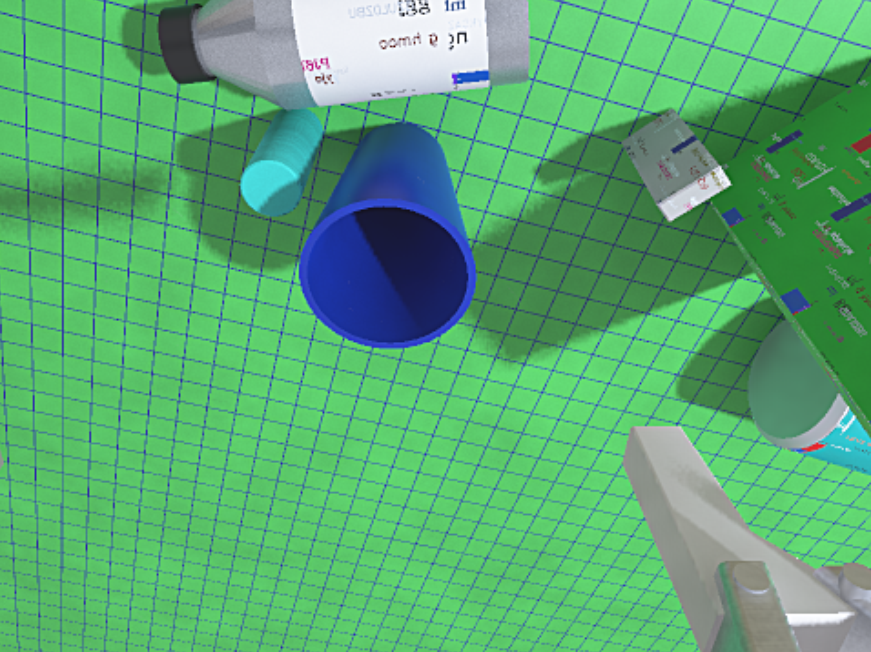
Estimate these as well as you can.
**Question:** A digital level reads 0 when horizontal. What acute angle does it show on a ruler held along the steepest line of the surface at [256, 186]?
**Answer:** 0 degrees

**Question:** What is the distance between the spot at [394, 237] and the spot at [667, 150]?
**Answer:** 12.6 centimeters

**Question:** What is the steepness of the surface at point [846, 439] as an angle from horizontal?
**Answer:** 7 degrees

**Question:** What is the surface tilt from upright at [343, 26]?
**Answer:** 78 degrees

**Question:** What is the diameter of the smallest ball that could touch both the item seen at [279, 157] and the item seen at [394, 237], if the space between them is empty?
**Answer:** 1.0 centimeters

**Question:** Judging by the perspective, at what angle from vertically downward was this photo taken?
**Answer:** 36 degrees

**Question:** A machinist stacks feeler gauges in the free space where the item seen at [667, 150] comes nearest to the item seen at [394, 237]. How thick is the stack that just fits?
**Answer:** 7.6 centimeters

